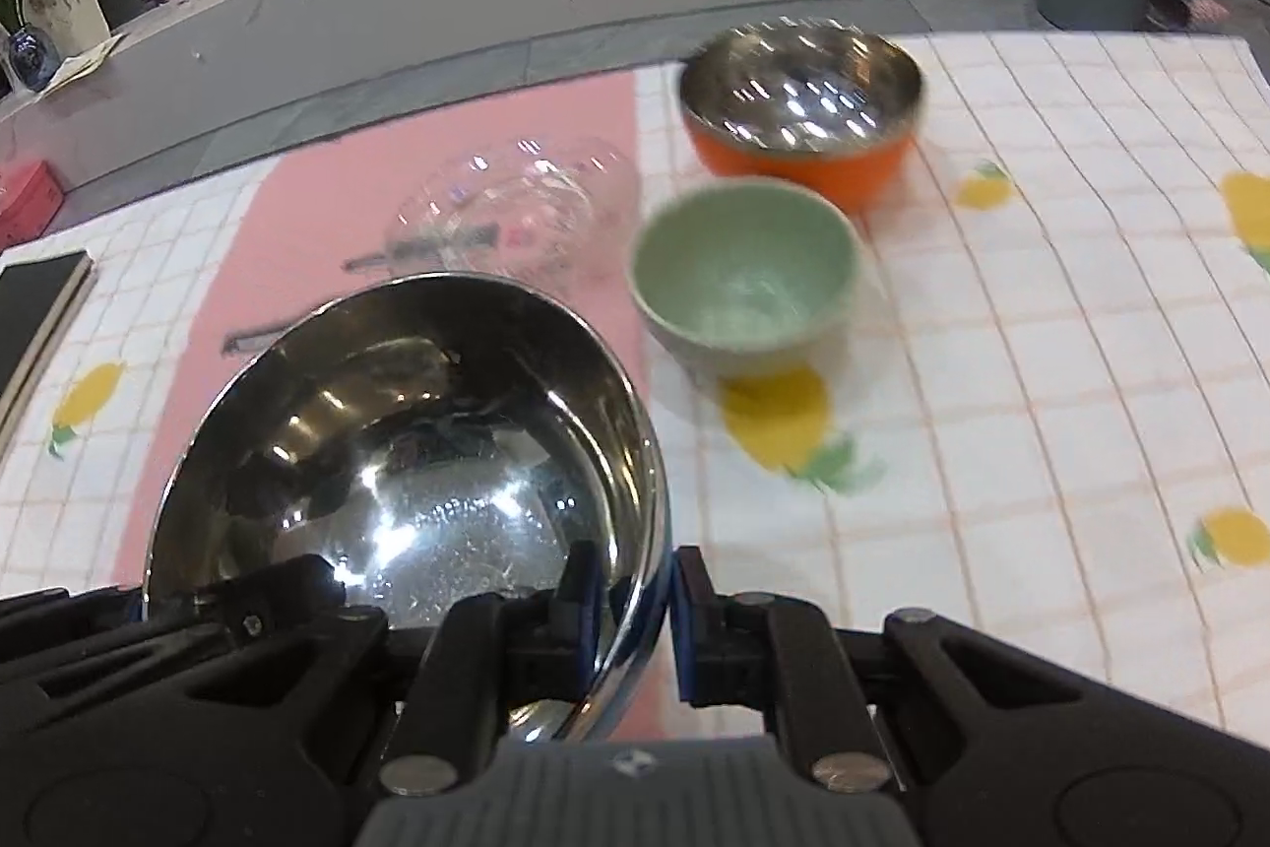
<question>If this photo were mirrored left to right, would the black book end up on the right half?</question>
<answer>Yes.</answer>
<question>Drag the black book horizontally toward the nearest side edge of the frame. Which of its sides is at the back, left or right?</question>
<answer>Right.</answer>
